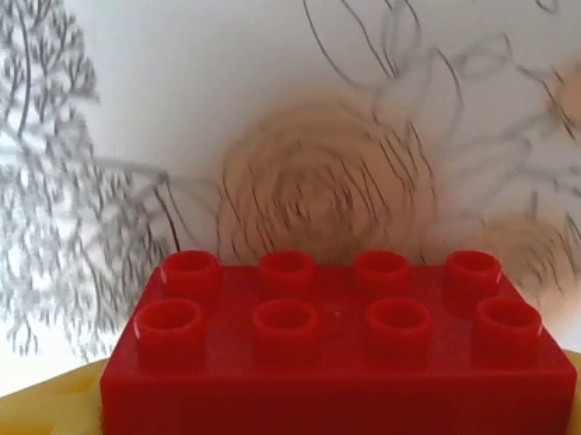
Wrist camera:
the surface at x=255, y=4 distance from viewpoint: 9.0 cm.
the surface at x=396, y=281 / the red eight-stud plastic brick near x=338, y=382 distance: 2.3 cm.
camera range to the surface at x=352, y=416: 7.5 cm.
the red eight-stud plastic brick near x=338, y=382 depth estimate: 7.3 cm.
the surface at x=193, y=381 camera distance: 7.3 cm.
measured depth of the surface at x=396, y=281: 9.1 cm.
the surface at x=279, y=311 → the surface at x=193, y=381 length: 1.5 cm.
